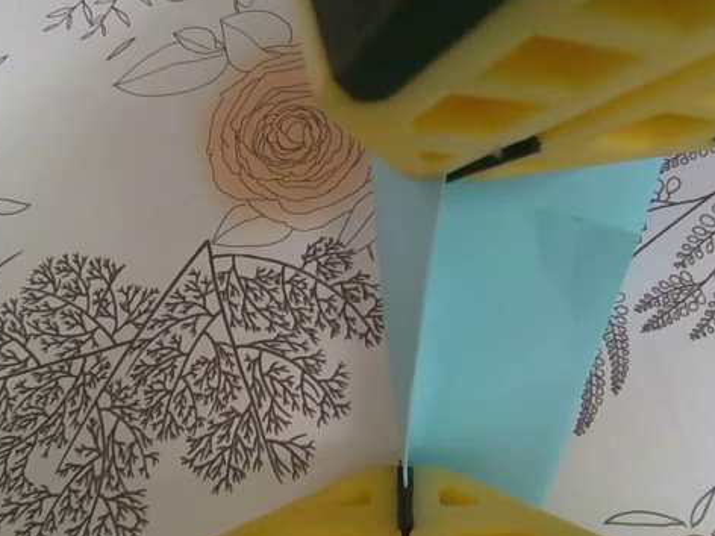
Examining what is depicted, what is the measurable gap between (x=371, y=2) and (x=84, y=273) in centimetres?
10.4

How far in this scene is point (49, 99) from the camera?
0.137 meters

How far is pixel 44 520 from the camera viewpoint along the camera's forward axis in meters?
0.108

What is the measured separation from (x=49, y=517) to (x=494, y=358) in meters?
0.084

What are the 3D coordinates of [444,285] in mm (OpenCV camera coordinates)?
(16, 3, 104)

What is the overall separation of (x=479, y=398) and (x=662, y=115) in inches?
2.21

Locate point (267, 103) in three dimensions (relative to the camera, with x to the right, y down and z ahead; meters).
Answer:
(-0.019, -0.035, 0.126)

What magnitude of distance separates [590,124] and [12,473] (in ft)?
0.376

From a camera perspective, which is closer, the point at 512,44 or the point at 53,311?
the point at 512,44

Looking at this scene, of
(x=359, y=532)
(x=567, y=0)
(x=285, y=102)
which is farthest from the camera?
(x=285, y=102)

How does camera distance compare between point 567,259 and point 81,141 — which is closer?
point 567,259

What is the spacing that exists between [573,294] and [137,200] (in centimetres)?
8.8

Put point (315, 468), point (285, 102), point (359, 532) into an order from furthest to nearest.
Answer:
point (285, 102) > point (315, 468) > point (359, 532)

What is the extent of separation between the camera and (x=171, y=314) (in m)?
0.115

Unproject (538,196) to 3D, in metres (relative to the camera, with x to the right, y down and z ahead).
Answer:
(0.033, -0.013, 0.106)

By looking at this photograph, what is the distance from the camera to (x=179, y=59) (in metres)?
0.134

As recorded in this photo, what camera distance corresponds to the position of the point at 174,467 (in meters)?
0.106

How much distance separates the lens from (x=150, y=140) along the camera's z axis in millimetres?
128

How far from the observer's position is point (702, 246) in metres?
0.100

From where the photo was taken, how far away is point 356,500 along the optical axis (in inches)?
3.13

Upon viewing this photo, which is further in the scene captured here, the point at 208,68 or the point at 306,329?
the point at 208,68

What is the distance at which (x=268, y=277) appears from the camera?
0.114 metres
